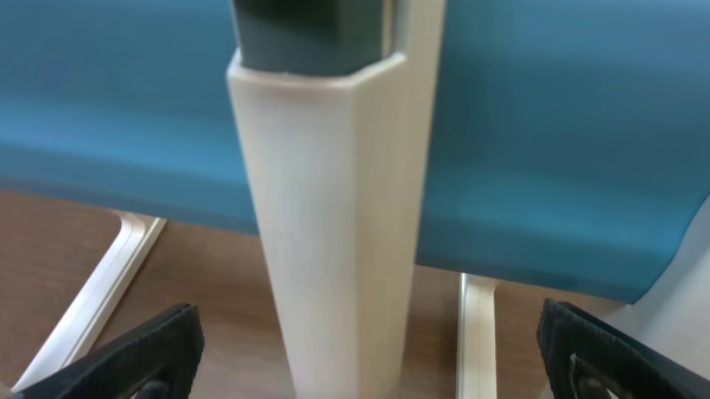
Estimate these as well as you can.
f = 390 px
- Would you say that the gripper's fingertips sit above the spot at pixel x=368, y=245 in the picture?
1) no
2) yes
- 1
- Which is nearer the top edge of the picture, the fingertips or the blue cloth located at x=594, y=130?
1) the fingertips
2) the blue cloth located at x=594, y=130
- 2
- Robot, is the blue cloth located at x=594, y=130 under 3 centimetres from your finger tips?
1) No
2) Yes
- 1
